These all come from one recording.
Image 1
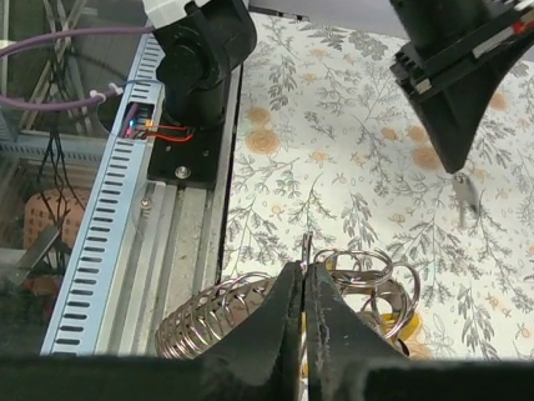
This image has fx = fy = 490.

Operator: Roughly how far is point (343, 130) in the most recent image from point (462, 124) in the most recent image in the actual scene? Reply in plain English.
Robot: The distance from point (343, 130) in the most recent image to point (462, 124) in the most recent image is 24.2 centimetres.
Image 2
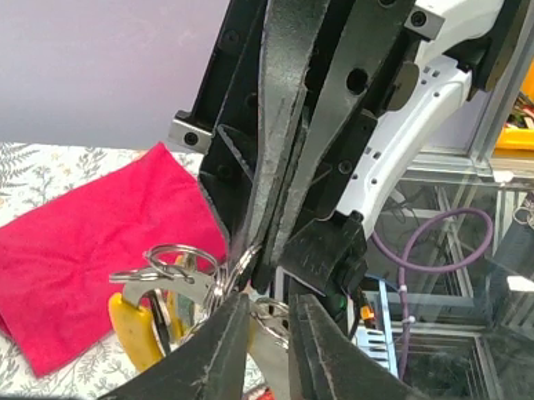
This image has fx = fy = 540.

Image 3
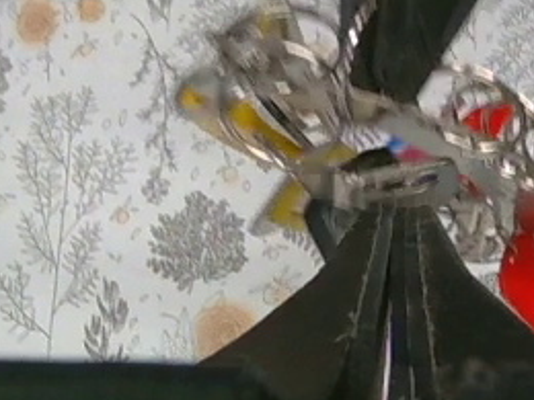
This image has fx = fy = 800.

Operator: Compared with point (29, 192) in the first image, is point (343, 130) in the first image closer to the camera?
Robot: No.
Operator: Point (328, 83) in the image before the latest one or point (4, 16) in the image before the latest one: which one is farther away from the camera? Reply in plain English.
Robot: Depth comparison of point (328, 83) in the image before the latest one and point (4, 16) in the image before the latest one: the farther is point (4, 16) in the image before the latest one.
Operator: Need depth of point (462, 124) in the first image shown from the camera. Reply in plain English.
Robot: The depth of point (462, 124) in the first image shown is 35.8 centimetres.
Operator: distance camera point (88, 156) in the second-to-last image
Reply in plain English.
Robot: Seen from the camera, point (88, 156) in the second-to-last image lies at a depth of 77.0 centimetres.
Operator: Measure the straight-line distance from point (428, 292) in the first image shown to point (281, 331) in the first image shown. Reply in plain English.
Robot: In the real scene, point (428, 292) in the first image shown and point (281, 331) in the first image shown are separated by 42.1 centimetres, point to point.
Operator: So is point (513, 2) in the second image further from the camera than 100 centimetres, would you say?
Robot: No.
